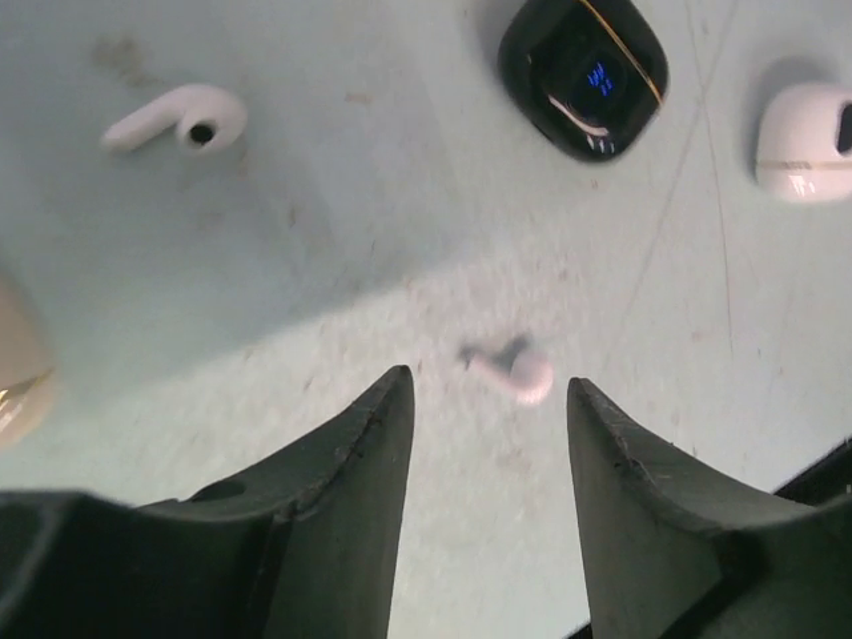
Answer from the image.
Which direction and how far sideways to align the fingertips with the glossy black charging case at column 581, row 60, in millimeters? Right 27 mm
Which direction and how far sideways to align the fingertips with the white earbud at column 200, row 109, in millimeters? Left 66 mm
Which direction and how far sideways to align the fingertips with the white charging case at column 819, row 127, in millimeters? Right 122 mm
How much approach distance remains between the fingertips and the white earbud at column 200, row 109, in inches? 1.6 in
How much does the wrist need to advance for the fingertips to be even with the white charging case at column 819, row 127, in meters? 0.106 m
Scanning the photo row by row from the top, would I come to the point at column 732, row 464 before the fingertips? No
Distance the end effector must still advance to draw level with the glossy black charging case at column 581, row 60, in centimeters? 7.7 cm
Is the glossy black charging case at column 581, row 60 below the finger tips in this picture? No
